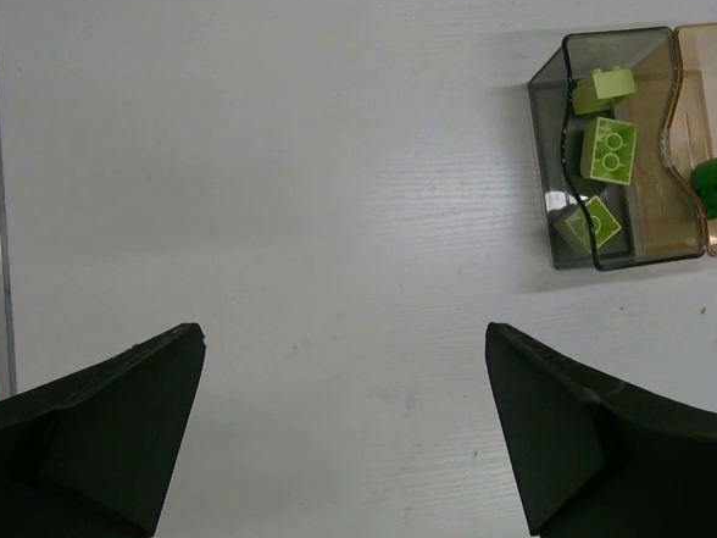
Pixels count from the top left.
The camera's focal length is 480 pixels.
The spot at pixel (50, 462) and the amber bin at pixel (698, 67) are 49 centimeters apart.
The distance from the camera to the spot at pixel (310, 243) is 36 centimeters.
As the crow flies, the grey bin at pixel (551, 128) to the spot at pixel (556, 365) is 33 centimeters.
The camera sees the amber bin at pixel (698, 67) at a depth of 39 centimeters.
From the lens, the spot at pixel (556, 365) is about 10 centimeters away.
